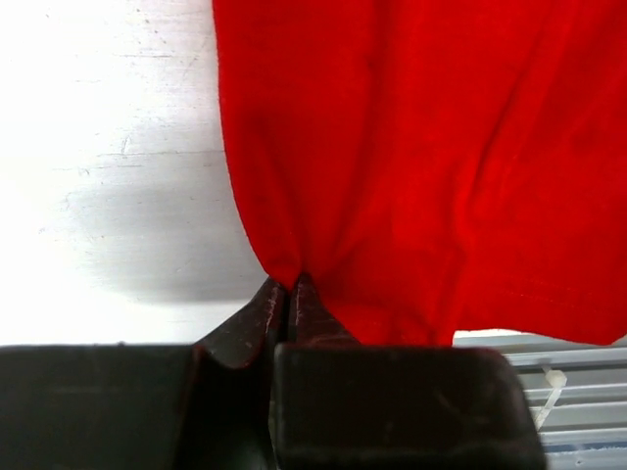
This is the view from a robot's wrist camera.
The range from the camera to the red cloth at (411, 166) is 0.120 m.
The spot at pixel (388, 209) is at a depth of 0.127 m.
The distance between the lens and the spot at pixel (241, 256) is 0.141 m.
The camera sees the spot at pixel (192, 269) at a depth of 0.144 m.
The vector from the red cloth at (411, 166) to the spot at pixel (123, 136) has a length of 0.088 m.
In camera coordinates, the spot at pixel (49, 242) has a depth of 0.134 m.
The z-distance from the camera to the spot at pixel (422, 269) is 0.141 m.
